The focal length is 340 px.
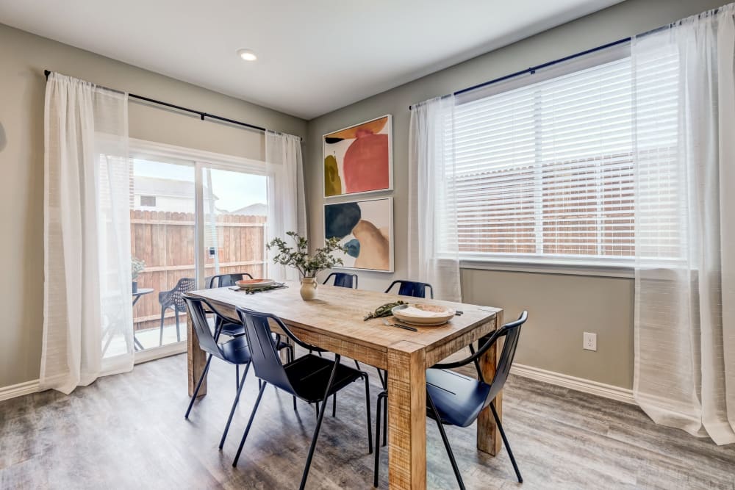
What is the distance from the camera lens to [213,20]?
2.40 meters

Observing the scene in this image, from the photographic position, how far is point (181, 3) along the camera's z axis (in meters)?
2.22

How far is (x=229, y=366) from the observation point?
9.86 feet

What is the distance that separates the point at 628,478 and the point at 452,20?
2881mm

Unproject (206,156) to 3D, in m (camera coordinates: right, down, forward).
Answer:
(-1.65, -0.91, 3.52)

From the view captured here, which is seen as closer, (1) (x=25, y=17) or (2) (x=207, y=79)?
(1) (x=25, y=17)

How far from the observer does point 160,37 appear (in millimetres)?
2592

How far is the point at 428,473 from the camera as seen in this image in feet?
5.39

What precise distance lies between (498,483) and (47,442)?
240 centimetres

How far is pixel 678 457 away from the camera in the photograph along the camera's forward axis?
1.74 m

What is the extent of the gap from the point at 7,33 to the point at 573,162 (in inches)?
165

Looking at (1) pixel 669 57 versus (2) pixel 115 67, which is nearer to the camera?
(1) pixel 669 57

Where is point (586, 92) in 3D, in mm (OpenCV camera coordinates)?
(1569, -1097, 2461)

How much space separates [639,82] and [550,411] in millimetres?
2177

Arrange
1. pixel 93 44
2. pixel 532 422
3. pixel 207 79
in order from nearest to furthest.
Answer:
pixel 532 422
pixel 93 44
pixel 207 79

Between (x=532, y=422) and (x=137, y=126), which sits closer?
(x=532, y=422)

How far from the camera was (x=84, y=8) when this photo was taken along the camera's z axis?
2264mm

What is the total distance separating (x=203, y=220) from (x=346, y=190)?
5.14 ft

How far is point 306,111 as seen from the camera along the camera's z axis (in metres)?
4.17

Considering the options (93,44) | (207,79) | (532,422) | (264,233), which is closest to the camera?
(532,422)

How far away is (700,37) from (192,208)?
4.09 meters

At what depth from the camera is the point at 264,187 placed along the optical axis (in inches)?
160

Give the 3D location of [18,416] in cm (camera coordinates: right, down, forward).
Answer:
(-223, 110, 219)
